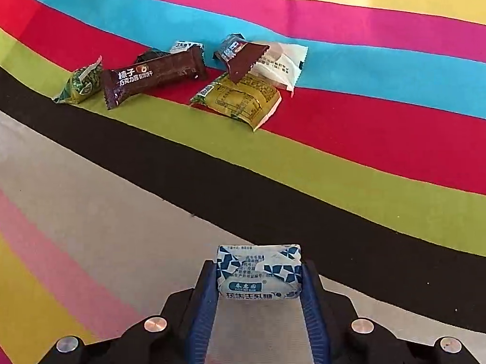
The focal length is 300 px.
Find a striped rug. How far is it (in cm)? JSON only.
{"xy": [401, 107], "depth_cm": 20.4}
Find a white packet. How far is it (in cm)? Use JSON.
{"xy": [279, 65], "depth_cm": 23.2}
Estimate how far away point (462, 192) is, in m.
0.158
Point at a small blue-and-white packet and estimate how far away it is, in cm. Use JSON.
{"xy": [258, 271], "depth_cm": 11.6}
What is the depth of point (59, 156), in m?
0.186
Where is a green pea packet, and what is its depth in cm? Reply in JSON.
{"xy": [79, 84], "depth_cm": 21.1}
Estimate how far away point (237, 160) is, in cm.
18.8
